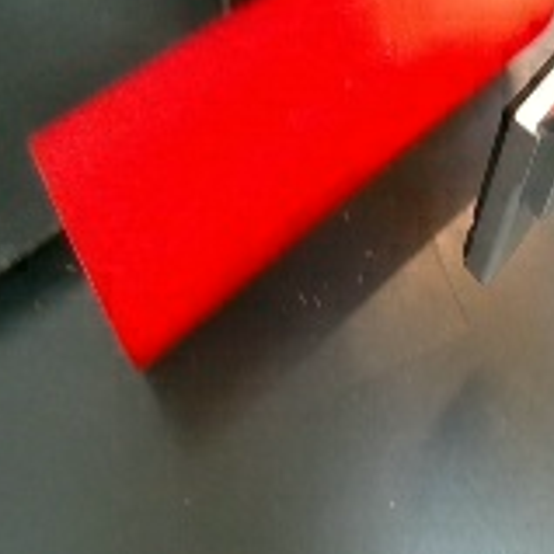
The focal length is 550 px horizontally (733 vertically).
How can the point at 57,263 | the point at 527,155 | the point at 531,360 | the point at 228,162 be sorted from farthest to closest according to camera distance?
the point at 57,263 → the point at 531,360 → the point at 228,162 → the point at 527,155

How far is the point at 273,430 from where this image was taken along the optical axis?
0.470 feet

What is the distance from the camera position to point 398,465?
0.137 m

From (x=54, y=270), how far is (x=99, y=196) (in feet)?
0.191

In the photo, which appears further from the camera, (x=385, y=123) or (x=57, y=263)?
(x=57, y=263)

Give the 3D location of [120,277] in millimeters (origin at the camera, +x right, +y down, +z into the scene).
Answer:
(-33, 0, 118)

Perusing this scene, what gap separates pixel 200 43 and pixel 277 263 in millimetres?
53

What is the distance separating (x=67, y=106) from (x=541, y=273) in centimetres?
14.2

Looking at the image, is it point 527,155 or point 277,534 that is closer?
point 527,155

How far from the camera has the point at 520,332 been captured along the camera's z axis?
0.148 m

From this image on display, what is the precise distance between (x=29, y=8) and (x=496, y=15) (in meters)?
0.131

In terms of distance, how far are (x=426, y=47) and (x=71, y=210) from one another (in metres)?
0.092

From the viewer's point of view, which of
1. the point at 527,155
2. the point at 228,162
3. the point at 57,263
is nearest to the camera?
the point at 527,155

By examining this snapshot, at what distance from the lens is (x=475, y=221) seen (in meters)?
0.127

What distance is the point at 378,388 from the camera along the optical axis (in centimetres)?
14.5

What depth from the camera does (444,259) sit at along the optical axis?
0.159 meters

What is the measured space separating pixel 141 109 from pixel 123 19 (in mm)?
48

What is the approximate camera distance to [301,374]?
5.85 inches

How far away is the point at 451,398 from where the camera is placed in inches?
5.61

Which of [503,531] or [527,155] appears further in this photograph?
[503,531]

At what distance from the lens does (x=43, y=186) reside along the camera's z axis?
0.517 feet

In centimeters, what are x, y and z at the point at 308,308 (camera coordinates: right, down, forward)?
(0.9, 0.6, 15.6)

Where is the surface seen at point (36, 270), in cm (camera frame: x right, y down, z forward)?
(-7.1, -0.2, 16.7)
